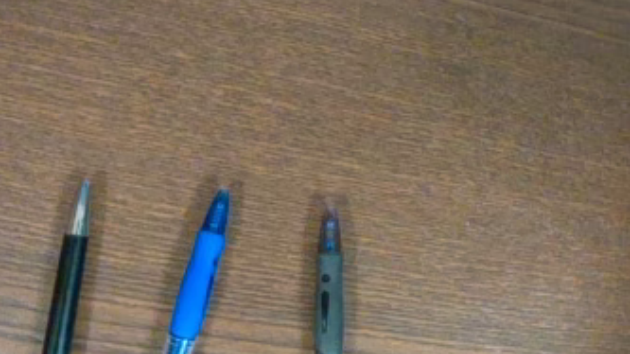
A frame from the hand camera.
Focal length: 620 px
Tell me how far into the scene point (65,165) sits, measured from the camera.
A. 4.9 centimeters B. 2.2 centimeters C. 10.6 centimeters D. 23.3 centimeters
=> D
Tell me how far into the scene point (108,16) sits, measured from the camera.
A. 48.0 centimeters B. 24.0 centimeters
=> B
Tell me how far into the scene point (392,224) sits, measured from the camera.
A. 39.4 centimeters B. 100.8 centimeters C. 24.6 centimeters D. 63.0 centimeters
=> C
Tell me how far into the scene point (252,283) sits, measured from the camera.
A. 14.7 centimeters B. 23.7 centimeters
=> B
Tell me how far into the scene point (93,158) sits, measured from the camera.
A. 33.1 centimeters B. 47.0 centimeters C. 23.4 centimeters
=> C
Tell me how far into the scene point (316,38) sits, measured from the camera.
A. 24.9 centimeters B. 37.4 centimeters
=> A
